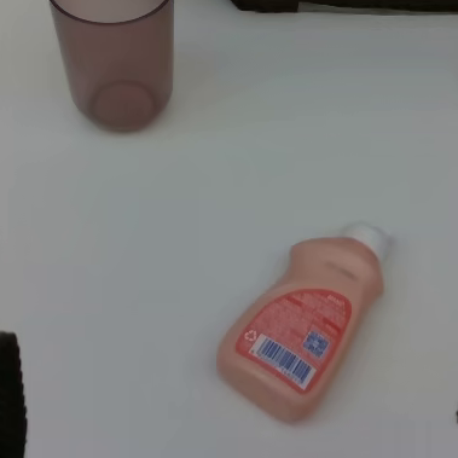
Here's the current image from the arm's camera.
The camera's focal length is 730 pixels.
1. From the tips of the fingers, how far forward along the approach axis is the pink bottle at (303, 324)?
Close to 20.1 centimeters.
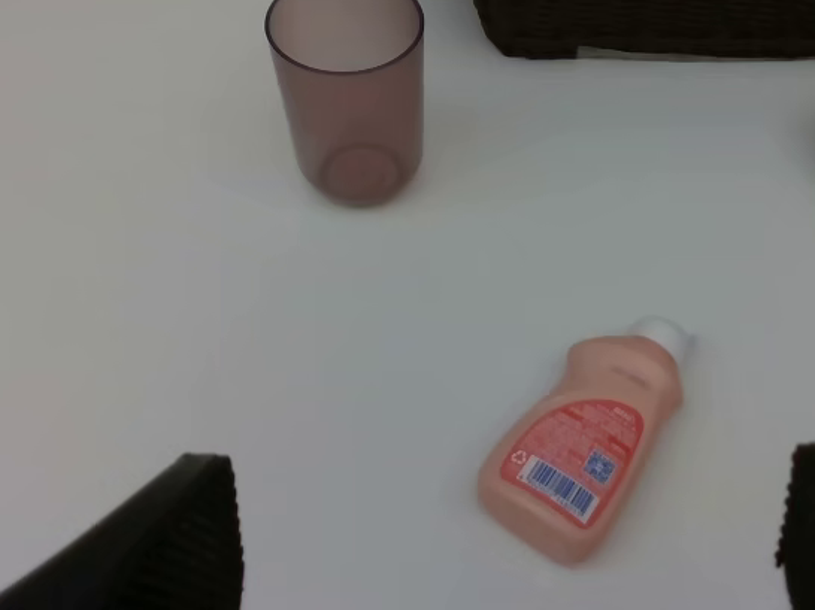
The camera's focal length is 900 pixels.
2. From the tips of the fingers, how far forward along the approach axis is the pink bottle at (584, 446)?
Close to 20.1 centimeters.
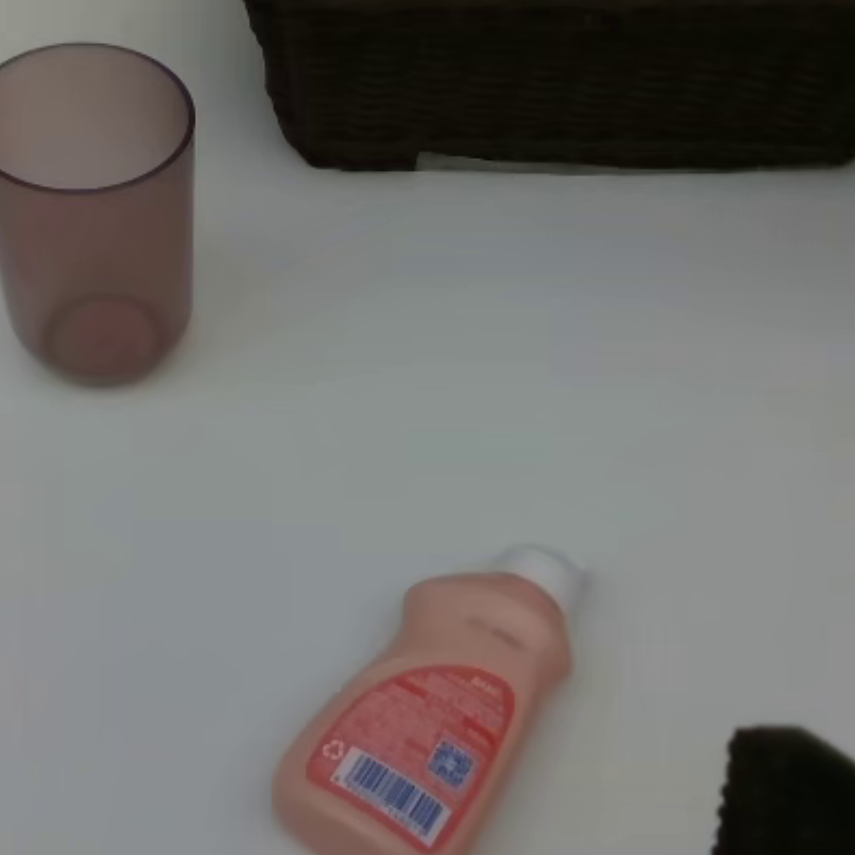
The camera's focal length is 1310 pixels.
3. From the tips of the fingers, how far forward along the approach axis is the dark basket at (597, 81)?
Close to 40.1 centimeters.
